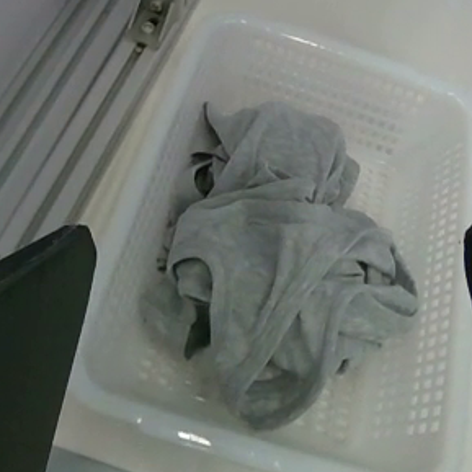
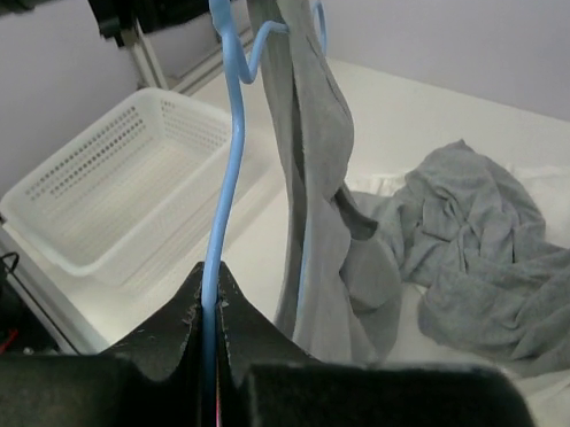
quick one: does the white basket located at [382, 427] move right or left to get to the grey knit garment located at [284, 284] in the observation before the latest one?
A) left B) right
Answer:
A
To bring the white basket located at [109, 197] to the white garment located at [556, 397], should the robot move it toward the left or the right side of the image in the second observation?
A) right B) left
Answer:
A
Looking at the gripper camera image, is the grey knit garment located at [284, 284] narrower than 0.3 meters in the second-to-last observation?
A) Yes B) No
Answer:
A
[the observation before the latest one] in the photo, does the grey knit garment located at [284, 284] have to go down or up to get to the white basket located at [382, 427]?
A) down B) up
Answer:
A
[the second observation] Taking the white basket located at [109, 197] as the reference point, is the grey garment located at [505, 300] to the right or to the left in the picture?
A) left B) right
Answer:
B
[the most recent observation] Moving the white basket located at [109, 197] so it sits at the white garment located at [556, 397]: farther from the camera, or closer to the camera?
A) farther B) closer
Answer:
B
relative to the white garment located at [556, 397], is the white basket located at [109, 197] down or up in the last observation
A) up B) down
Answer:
A
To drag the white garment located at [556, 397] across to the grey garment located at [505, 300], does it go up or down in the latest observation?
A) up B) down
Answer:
A
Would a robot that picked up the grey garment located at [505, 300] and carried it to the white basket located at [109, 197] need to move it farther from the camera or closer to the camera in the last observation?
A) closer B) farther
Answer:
B
